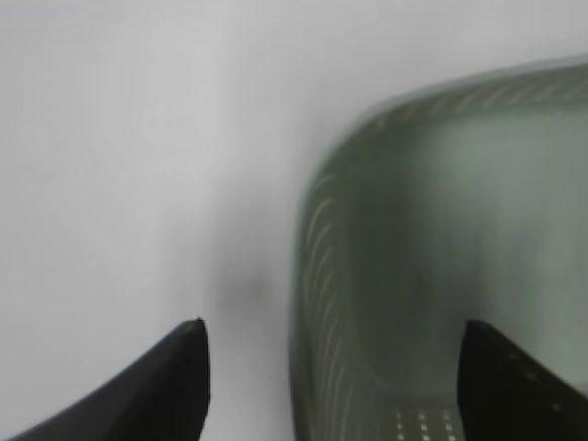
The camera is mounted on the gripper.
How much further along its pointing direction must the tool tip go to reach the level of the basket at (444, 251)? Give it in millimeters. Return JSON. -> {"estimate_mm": 92}
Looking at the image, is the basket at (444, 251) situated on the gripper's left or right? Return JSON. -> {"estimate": "right"}
